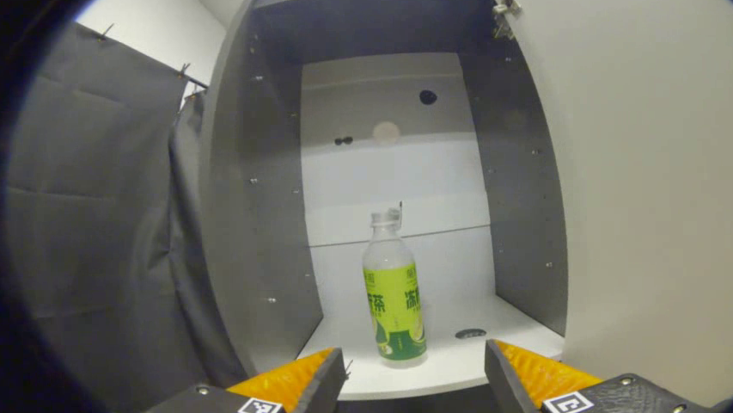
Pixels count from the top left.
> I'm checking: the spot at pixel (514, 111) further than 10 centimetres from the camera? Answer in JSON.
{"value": true}
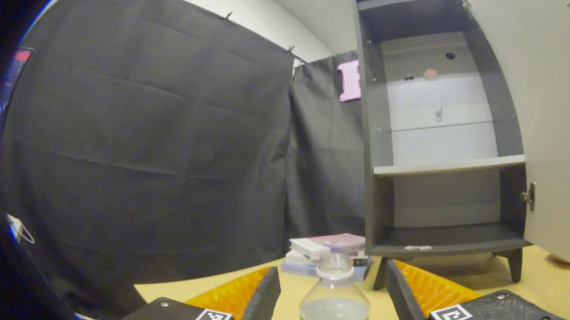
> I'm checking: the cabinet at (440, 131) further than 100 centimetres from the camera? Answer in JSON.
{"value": false}
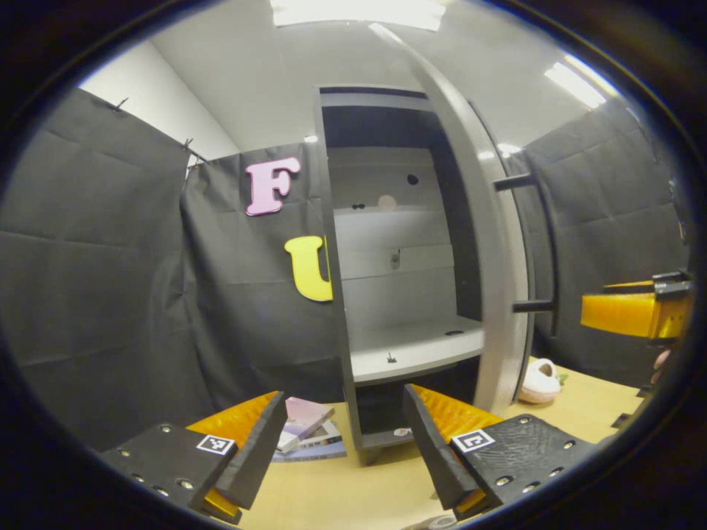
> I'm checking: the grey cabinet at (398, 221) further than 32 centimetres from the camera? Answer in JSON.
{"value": true}
